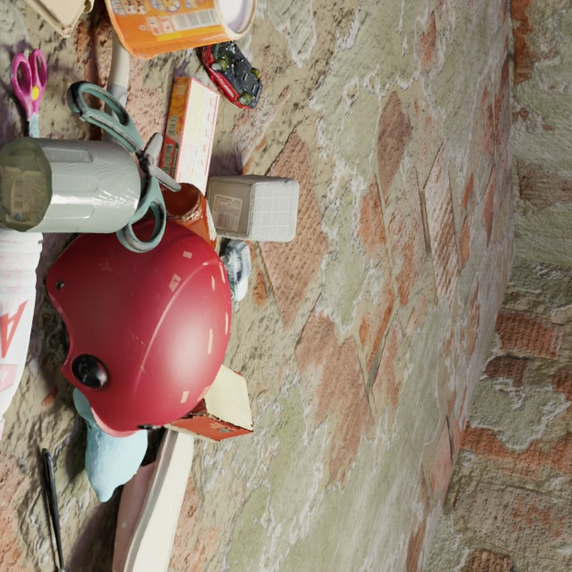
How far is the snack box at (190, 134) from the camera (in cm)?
103.8
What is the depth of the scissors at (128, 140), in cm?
82.8
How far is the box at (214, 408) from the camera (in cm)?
108.7
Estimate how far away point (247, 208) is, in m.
1.095
